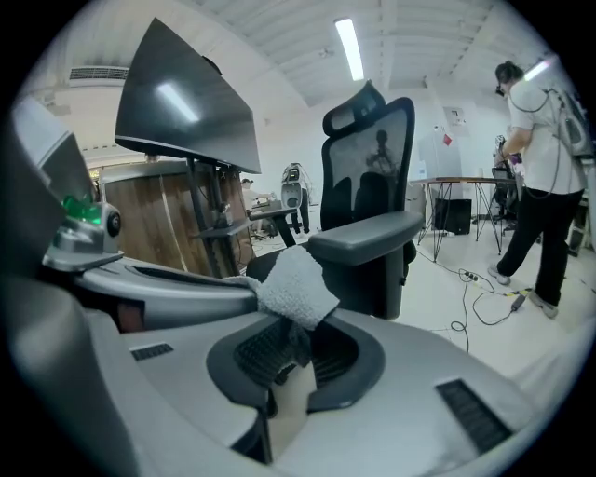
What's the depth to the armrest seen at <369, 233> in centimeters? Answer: 15.4 cm
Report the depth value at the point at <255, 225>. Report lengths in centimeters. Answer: 307.3 cm
